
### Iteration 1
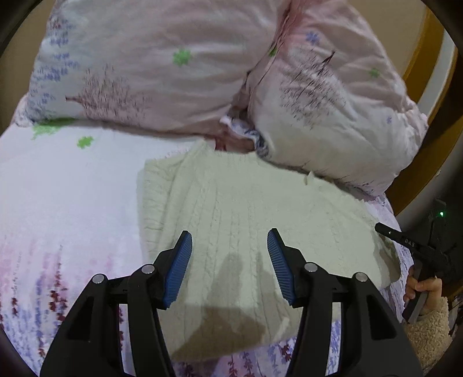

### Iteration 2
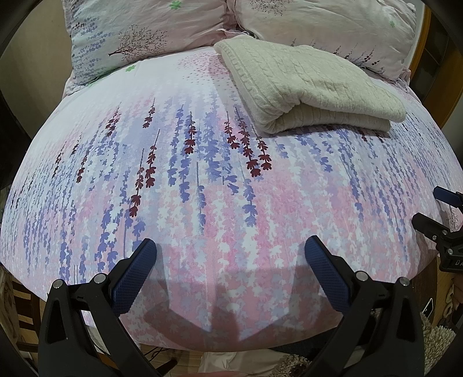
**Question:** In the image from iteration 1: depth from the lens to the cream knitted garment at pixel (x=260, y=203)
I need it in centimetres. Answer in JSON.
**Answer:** {"value_cm": 21.1}

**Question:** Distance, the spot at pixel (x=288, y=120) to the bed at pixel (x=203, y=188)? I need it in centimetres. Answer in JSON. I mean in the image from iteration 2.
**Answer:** {"value_cm": 9.8}

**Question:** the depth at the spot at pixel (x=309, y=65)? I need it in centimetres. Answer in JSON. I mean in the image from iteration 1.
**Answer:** {"value_cm": 20.3}

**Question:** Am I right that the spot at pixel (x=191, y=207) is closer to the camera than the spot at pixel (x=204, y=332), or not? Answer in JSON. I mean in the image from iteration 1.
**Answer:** {"value": false}

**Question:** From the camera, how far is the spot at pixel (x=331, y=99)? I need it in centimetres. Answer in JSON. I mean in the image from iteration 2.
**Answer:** {"value_cm": 13.0}

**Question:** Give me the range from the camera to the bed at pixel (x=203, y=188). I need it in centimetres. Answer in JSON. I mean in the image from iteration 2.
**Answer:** {"value_cm": 12.9}

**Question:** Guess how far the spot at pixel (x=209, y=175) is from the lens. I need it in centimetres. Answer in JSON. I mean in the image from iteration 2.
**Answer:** {"value_cm": 13.5}

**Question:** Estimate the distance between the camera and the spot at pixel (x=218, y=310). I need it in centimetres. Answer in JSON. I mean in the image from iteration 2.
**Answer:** {"value_cm": 9.0}

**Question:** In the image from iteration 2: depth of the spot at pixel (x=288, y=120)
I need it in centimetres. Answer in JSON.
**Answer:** {"value_cm": 14.8}

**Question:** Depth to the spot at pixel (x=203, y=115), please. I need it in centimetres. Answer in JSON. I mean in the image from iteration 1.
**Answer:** {"value_cm": 24.3}

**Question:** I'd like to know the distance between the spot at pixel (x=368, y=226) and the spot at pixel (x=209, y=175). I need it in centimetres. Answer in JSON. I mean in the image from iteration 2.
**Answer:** {"value_cm": 13.7}

